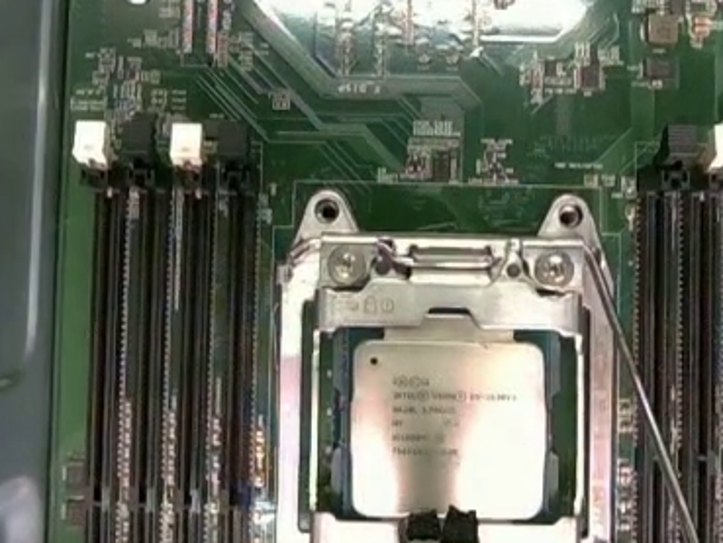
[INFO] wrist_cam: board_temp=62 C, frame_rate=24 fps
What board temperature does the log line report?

The log reports a board temperature of 62 C.

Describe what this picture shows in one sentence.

A green circuit board seen from above, with a silver processor in a metal socket frame and rows of long dark memory slots on both sides.

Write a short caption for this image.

Processor socket on a green motherboard

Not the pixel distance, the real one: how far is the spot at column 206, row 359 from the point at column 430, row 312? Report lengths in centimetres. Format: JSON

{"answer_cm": 5.2}

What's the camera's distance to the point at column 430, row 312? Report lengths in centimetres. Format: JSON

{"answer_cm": 17.2}

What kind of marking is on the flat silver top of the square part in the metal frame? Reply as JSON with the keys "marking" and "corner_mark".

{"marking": "several lines of small printed text", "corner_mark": "small dark dot"}

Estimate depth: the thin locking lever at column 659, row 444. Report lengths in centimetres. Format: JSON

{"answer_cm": 17.6}

